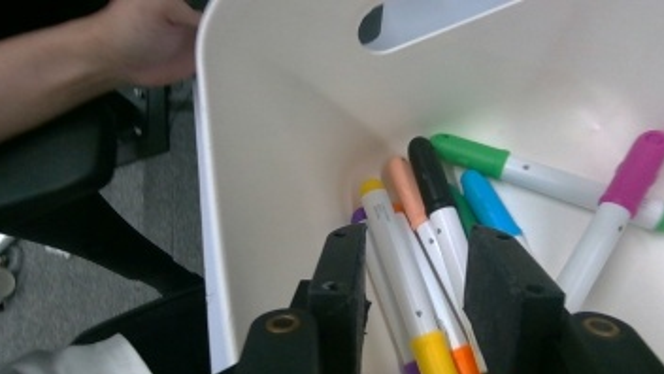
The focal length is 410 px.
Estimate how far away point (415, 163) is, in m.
0.23
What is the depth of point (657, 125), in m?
0.20
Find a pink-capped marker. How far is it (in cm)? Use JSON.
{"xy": [636, 170], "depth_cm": 19.5}
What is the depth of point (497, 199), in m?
0.22
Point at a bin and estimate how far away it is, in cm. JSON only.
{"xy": [555, 76], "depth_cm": 22.0}
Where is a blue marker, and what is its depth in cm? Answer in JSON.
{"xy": [493, 214], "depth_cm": 21.5}
